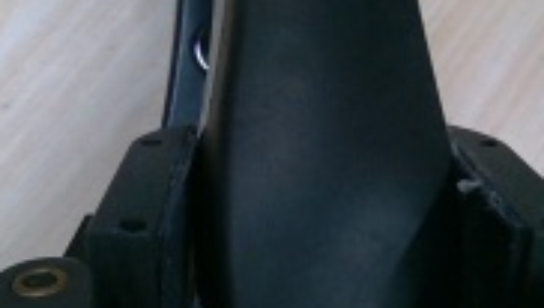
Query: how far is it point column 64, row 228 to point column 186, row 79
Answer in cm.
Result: 5.4 cm.
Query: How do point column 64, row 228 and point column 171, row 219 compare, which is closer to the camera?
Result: Point column 171, row 219.
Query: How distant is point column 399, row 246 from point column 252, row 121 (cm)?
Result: 2.7 cm.
